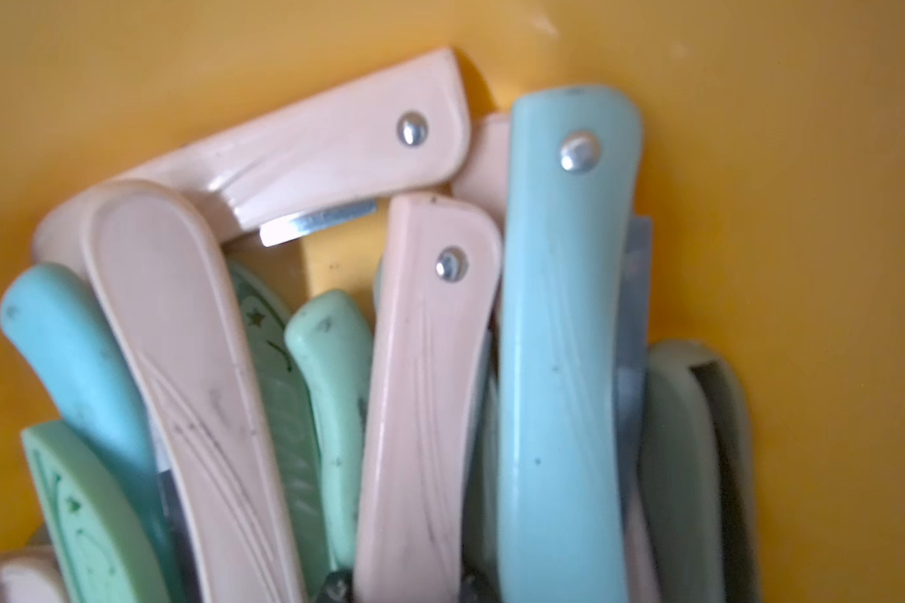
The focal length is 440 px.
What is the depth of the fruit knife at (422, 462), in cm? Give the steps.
Physical size ≈ 1.8 cm
Edges: (364, 456), (466, 467)
Apparent size = √((466 - 364)² + (467 - 456)²) = 103 px
Depth = focal length · physical size / apparent size = 440 · 1.8 / 103 = 7.7 cm
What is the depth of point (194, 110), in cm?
8.3
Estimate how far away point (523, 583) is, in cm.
7.3
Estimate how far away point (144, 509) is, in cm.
8.3
